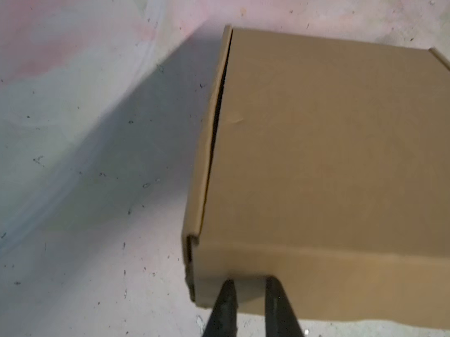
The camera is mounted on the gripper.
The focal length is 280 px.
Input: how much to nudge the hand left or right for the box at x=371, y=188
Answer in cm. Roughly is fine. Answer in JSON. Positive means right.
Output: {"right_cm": 5}
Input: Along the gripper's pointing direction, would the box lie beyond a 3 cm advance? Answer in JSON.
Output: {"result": false}
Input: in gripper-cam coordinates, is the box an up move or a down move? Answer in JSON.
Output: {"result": "up"}
